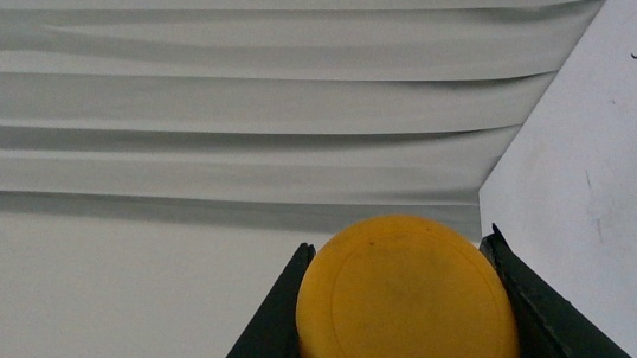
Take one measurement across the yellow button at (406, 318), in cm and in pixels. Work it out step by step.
True size ≈ 3.4 cm
Edge pixels: (296, 318), (513, 318)
Apparent size = 513 - 296 = 217 px
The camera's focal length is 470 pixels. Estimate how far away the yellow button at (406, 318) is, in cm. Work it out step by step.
Depth = focal length × true size / apparent size = 470 × 3.4 / 217 = 7.4 cm
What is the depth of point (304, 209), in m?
0.851
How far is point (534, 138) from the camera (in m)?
0.596
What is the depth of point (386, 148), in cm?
68.2
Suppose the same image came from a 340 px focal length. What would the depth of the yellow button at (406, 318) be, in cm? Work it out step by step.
Depth = focal length × true size / apparent size = 340 × 3.4 / 217 = 5.3 cm
